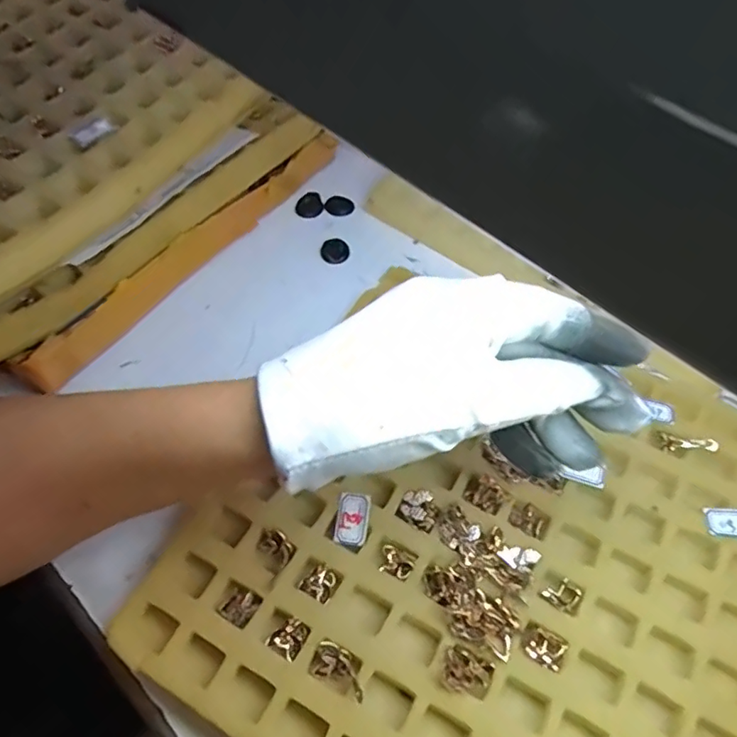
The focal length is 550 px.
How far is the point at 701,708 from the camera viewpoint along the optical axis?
0.230 meters

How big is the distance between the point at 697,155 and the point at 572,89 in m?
0.180

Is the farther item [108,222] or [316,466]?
[108,222]

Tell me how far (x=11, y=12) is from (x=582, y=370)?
0.432 meters

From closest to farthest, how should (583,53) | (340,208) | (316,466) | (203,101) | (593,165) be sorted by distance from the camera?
(316,466), (203,101), (340,208), (583,53), (593,165)

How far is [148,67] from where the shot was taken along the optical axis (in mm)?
348

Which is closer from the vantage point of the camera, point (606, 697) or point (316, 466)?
point (316, 466)

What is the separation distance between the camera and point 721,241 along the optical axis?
0.687m

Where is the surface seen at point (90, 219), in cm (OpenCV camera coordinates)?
(-14.3, -7.7, 28.3)

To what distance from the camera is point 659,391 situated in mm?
311

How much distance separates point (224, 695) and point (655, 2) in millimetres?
661

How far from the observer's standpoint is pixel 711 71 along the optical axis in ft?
1.877

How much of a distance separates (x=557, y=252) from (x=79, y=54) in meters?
0.565

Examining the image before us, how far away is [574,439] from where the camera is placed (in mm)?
212

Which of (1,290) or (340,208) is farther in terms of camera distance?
(340,208)

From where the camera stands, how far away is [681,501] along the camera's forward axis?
27.7 centimetres

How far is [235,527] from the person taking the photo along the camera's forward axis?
0.883 ft

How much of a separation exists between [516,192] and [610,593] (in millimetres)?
500

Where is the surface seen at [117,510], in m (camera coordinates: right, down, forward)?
(-0.103, 0.058, 0.226)

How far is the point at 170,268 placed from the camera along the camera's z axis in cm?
32.6

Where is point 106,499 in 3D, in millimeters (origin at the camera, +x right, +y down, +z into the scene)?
(-102, 51, 215)

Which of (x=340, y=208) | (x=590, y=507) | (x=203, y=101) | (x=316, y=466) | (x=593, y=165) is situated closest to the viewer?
(x=316, y=466)

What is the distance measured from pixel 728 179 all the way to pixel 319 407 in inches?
26.37
